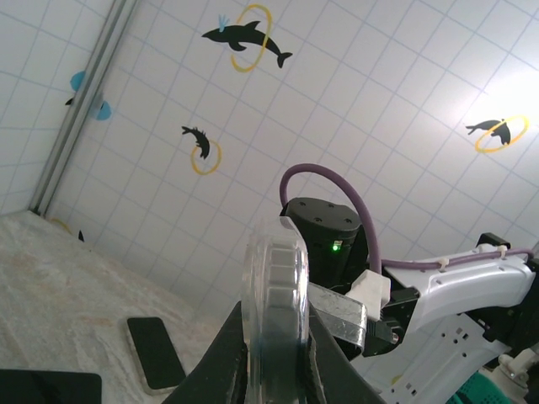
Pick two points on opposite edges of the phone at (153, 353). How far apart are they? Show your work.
Real span ≈ 7.0 cm
Edges: (135, 359), (174, 347)
Span in pixels = √((174 − 135)² + (359 − 347)²) = 41 px
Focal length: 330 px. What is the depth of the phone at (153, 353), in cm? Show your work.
Distance from the camera = focal length × real span / span in pixels = 330 × 7.0 / 41 = 56.3 cm
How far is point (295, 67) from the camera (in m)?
0.697
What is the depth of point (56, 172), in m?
0.745
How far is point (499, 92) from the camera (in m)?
0.684
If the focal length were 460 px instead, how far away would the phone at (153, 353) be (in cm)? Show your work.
Distance from the camera = focal length × real span / span in pixels = 460 × 7.0 / 41 = 78.5 cm
